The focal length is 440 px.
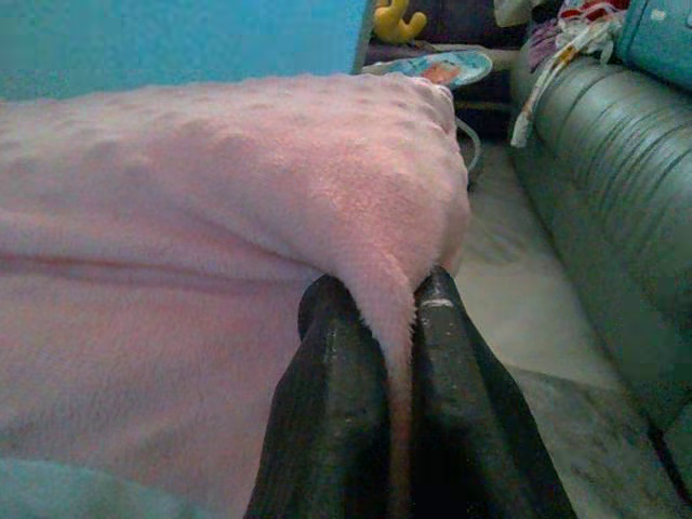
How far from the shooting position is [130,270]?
110 millimetres

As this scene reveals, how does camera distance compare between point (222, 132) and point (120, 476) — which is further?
point (222, 132)

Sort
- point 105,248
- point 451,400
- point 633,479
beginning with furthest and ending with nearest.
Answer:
point 633,479 → point 105,248 → point 451,400

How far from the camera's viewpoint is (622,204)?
63.6 centimetres

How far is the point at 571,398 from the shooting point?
0.718 meters

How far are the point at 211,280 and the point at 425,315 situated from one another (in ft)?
0.194

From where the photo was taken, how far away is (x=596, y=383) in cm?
74.7

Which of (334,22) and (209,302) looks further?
(334,22)

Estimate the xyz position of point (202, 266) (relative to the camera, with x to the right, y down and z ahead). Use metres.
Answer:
(-0.034, 0.003, 0.104)

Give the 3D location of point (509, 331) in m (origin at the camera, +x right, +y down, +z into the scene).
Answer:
(0.311, 0.149, 0.833)

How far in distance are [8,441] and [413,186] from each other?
0.096 m

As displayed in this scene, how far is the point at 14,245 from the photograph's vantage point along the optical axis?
0.111 metres

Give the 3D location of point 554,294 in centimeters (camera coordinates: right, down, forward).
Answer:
(43.3, 8.7, 91.1)

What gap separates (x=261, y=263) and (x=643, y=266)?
625mm

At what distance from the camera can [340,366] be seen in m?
0.059

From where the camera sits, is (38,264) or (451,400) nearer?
(451,400)

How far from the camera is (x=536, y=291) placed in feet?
3.015

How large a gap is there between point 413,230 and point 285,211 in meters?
0.026

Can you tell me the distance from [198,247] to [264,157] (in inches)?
1.07

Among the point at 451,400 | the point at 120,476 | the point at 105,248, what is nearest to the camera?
the point at 451,400

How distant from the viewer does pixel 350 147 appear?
3.88 inches

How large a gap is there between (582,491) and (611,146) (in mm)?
515

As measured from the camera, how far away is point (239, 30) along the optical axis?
0.958 feet
